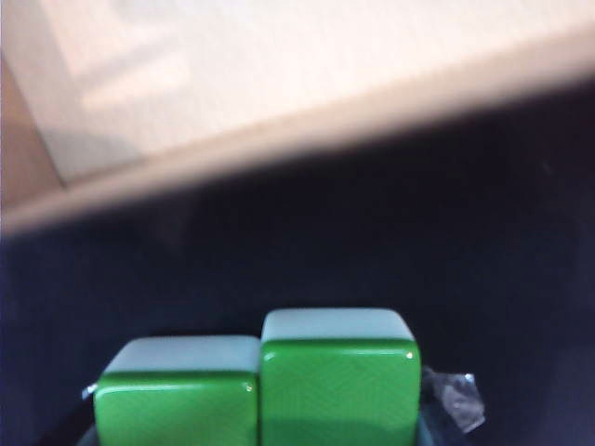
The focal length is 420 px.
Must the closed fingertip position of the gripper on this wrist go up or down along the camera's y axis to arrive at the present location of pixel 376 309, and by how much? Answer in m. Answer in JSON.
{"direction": "up", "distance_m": 0.018}

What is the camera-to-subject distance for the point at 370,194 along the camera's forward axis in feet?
0.330

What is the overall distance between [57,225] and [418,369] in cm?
8.6

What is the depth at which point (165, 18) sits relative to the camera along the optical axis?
88 mm

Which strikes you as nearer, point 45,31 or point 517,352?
point 45,31

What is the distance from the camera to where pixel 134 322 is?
105 millimetres

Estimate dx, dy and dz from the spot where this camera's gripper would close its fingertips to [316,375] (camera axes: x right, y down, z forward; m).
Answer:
(0.011, -0.009, -0.014)

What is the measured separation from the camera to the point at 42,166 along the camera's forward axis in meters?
0.094

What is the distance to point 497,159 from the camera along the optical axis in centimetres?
10.0

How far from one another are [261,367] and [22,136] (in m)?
0.072

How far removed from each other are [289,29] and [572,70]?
0.208 ft

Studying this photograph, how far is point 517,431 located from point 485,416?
0.47 inches

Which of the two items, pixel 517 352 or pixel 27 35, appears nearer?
pixel 27 35

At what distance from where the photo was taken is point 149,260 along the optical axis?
10.1cm

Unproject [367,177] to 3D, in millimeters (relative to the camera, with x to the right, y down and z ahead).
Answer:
(15, -11, 99)

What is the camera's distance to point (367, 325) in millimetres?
89

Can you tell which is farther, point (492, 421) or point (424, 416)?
point (492, 421)

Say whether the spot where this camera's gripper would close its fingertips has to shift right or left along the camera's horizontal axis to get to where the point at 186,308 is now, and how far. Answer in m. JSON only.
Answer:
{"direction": "left", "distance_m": 0.020}

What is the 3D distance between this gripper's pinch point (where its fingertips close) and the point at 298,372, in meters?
0.019

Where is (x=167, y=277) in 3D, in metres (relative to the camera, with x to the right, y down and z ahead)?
(-0.033, 0.013, 0.103)

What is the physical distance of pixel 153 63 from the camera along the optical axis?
9.0 centimetres

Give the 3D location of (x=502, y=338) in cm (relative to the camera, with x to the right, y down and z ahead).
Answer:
(5.2, 3.0, 11.1)

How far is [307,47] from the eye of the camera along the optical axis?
0.091 m

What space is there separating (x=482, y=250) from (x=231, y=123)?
0.068 m

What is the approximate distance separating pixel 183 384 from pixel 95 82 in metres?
0.065
